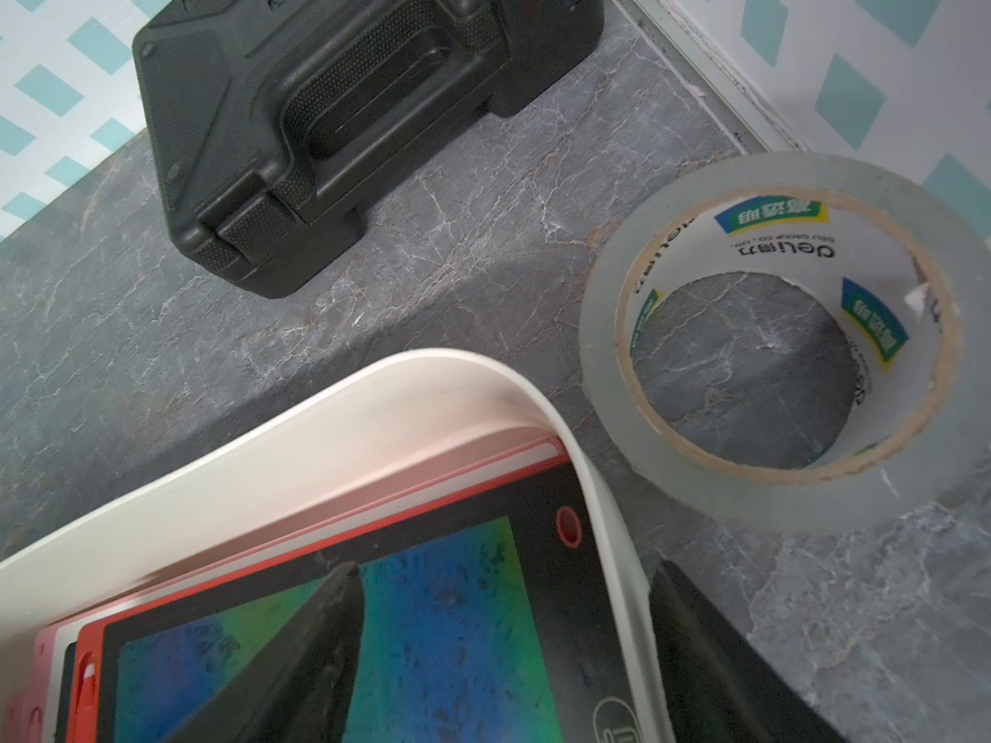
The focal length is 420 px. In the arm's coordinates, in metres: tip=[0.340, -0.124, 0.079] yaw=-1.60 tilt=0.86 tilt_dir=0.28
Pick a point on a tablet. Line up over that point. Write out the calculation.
Tablet: at (490, 643)
Where the gripper would land: (558, 575)
Offset right in the image ≈ -0.025 m
Offset up in the image ≈ -0.021 m
Image right, in the arm's axes = (cos(yaw), sin(yaw)) = (cos(-1.60), sin(-1.60)) = (-0.029, -1.000)
Image up, in the arm's axes = (-sin(yaw), cos(yaw)) = (1.000, -0.029)
Move = offset right · image right + offset up · image up = -0.025 · (-0.029, -1.000) + (-0.021) · (1.000, -0.029) = (-0.020, 0.026) m
Target = tip + move = (0.340, -0.124) + (-0.020, 0.026) = (0.320, -0.098) m
Distance to move = √((-0.020)² + 0.026²) = 0.033 m
Already lined up (within 0.02 m)? 0.033 ≥ 0.02, so no
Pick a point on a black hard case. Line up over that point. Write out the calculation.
Black hard case: at (300, 99)
Where the gripper would land: (558, 575)
Offset right in the image ≈ -0.113 m
Offset up in the image ≈ 0.197 m
Image right, in the arm's axes = (cos(yaw), sin(yaw)) = (cos(-1.60), sin(-1.60)) = (-0.029, -1.000)
Image up, in the arm's axes = (-sin(yaw), cos(yaw)) = (1.000, -0.029)
Move = offset right · image right + offset up · image up = -0.113 · (-0.029, -1.000) + 0.197 · (1.000, -0.029) = (0.200, 0.107) m
Target = tip + move = (0.340, -0.124) + (0.200, 0.107) = (0.540, -0.017) m
Distance to move = √(0.200² + 0.107²) = 0.227 m
Already lined up (within 0.02 m)? 0.227 ≥ 0.02, so no
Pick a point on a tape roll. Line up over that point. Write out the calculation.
Tape roll: at (820, 220)
Where the gripper would land: (558, 575)
Offset right in the image ≈ 0.089 m
Offset up in the image ≈ 0.098 m
Image right, in the arm's axes = (cos(yaw), sin(yaw)) = (cos(-1.60), sin(-1.60)) = (-0.029, -1.000)
Image up, in the arm's axes = (-sin(yaw), cos(yaw)) = (1.000, -0.029)
Move = offset right · image right + offset up · image up = 0.089 · (-0.029, -1.000) + 0.098 · (1.000, -0.029) = (0.095, -0.092) m
Target = tip + move = (0.340, -0.124) + (0.095, -0.092) = (0.435, -0.216) m
Distance to move = √(0.095² + (-0.092)²) = 0.132 m
Already lined up (within 0.02 m)? 0.132 ≥ 0.02, so no
